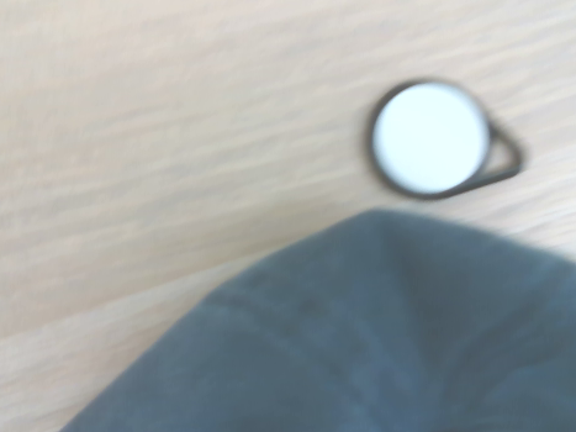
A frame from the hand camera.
Input: The spot at (527, 157) — depth?
A. 215 millimeters
B. 126 millimeters
C. 73 millimeters
D. 43 millimeters
Output: A
Input: Estimate the camera's range to the spot at (375, 368).
A. 157 millimeters
B. 381 millimeters
C. 245 millimeters
Output: A
Input: At what distance from the camera does the spot at (358, 378) appear?
A. 155 millimeters
B. 339 millimeters
Output: A
Input: I want to know how far the spot at (458, 378) is from the camera.
A. 162 millimeters
B. 40 millimeters
C. 80 millimeters
D. 20 millimeters
Output: A
Input: please estimate depth for the spot at (549, 133)
A. 1288 millimeters
B. 712 millimeters
C. 217 millimeters
D. 393 millimeters
Output: C
Input: Depth to the spot at (24, 273), please.
A. 91 millimeters
B. 197 millimeters
C. 134 millimeters
D. 62 millimeters
Output: B
